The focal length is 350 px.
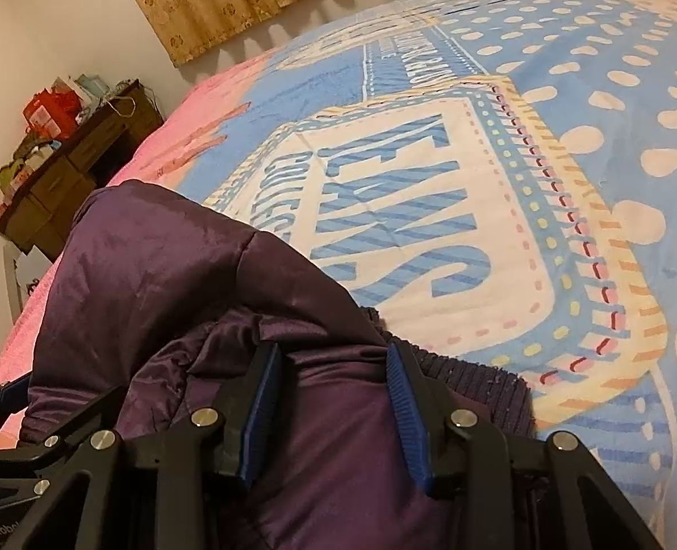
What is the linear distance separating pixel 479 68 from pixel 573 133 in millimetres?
152

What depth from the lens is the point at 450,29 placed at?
0.40 metres

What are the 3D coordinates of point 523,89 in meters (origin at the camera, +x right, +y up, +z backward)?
(0.143, 0.141, -0.217)

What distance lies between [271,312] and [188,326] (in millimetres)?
37

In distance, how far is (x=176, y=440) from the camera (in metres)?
0.07

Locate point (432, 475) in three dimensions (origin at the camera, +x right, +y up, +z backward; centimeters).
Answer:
(2.0, -4.2, -6.4)

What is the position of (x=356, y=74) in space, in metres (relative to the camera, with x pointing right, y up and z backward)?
(0.024, 0.247, -0.387)

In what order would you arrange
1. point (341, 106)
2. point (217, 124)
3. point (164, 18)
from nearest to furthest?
point (341, 106)
point (217, 124)
point (164, 18)

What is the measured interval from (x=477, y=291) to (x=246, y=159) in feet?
0.90

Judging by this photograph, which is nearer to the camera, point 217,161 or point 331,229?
point 331,229

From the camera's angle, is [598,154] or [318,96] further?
[318,96]

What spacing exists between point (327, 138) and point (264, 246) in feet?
0.62

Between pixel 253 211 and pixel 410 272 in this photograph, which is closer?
pixel 410 272

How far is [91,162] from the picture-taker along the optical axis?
1.40 meters

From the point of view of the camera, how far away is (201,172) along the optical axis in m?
0.37

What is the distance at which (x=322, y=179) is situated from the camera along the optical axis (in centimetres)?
24.2

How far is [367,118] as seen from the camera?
282 millimetres

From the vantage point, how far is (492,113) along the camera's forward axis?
0.695ft

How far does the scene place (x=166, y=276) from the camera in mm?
129

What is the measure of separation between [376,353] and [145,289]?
9.6 centimetres

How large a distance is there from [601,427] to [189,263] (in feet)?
0.54

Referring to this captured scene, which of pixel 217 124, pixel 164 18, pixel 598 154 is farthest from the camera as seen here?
pixel 164 18

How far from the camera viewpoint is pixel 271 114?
1.339 ft
